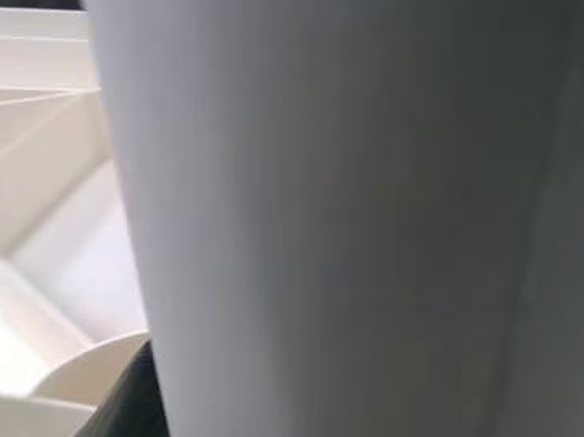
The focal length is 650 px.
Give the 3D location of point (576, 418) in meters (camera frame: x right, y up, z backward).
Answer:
(0.023, -0.016, -0.051)

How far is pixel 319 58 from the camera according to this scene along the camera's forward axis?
4.0 centimetres

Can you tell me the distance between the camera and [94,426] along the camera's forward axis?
0.215ft

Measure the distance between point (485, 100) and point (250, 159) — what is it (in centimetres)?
1.6

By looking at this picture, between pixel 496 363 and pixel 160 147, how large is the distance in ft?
0.098

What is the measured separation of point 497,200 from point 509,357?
0.043 feet

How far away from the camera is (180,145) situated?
4.8 centimetres

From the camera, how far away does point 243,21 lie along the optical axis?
0.134 ft

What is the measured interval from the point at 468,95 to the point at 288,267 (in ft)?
0.057

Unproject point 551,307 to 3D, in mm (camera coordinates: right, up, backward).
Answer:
(19, -6, -46)

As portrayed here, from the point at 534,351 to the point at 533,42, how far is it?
0.023 m

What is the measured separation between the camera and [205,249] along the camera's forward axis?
0.165ft

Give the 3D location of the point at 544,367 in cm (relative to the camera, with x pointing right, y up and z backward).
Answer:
(1.9, -1.1, -4.8)

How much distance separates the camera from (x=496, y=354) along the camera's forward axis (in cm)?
4.7

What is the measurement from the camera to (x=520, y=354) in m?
0.047

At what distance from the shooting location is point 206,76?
4.4cm

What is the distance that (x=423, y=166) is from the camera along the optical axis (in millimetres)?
42
